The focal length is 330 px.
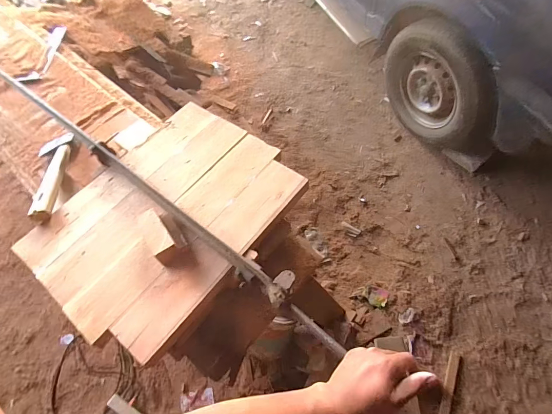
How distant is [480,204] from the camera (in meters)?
1.691

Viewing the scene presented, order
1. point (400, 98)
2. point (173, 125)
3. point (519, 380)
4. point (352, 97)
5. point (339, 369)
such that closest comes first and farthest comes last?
point (339, 369) < point (173, 125) < point (519, 380) < point (400, 98) < point (352, 97)

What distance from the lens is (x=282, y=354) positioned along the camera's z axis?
4.079 ft

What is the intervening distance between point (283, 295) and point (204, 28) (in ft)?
7.653

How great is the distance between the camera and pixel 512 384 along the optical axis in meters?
1.329

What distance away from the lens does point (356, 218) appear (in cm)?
169.9

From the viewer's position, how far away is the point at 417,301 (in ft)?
4.857

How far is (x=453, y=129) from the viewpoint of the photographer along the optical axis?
5.421 feet

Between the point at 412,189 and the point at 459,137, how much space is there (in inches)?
13.37

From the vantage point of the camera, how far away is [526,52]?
1.125 meters

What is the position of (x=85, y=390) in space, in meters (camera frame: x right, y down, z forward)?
(-0.773, 0.743, 1.314)

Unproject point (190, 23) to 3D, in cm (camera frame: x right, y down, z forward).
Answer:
(-62.2, -133.5, 237.4)

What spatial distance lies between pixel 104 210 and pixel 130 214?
6.7cm

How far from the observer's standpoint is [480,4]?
1201mm

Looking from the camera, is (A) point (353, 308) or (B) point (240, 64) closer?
(A) point (353, 308)

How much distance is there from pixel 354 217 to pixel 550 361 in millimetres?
1010

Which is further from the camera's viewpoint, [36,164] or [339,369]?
[36,164]

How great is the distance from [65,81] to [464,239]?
73.02 inches

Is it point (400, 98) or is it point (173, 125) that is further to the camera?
point (400, 98)

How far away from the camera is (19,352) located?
1376mm

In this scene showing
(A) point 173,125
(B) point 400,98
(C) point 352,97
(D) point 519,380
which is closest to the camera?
(A) point 173,125

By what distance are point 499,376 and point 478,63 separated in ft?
4.209

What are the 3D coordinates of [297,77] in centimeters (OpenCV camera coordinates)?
(14.4, -85.4, 215.2)
